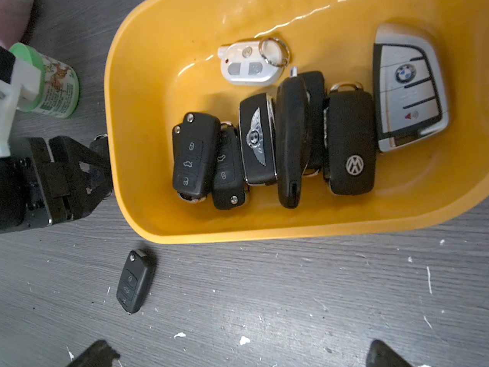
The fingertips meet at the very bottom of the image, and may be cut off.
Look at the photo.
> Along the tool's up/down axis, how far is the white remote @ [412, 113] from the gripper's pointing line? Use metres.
The white remote @ [412, 113] is 0.064m up.
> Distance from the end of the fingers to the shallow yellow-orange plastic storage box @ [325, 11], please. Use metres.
The shallow yellow-orange plastic storage box is 0.208m away.
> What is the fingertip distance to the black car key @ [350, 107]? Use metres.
0.145m from the fingertips.
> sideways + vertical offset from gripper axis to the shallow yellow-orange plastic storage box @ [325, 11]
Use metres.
Shift 0.055m to the right and 0.120m up.
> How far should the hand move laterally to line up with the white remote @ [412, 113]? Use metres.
0.099m to the right or so.
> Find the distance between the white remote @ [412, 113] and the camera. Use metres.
0.156m from the camera.
